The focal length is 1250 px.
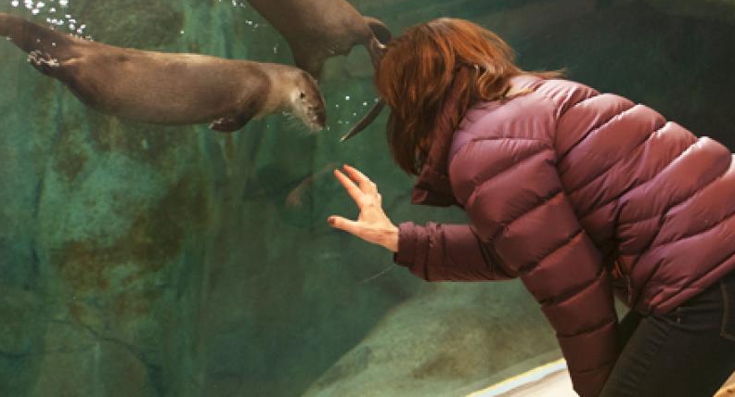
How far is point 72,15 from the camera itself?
2.47 meters

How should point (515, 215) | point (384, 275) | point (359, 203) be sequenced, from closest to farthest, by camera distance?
point (515, 215) → point (359, 203) → point (384, 275)

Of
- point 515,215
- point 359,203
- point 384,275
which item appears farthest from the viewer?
point 384,275

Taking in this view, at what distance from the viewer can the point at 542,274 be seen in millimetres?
2184

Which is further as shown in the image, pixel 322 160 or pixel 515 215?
pixel 322 160

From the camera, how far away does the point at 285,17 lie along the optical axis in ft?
9.18

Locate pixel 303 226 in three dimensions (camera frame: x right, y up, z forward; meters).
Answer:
(-0.16, -0.07, 3.00)

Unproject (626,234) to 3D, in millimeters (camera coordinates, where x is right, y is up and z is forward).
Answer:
(463, -64, 2241)

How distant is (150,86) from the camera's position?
264 centimetres

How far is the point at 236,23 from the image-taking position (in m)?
2.72

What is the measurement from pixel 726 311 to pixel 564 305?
296 millimetres

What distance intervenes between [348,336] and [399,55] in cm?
108

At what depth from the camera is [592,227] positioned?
225 cm

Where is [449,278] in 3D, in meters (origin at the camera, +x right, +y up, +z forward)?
(0.17, -0.17, 2.58)

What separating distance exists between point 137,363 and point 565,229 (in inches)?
42.8

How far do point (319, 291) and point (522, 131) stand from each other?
1.03 metres

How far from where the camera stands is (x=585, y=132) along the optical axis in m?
2.22

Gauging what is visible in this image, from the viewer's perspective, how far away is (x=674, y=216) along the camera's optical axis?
223 centimetres

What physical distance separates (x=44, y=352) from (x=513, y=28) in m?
1.49

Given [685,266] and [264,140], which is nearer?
[685,266]

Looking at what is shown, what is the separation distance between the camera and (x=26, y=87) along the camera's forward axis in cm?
246

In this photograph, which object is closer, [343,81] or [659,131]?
[659,131]

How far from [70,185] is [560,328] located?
105 cm
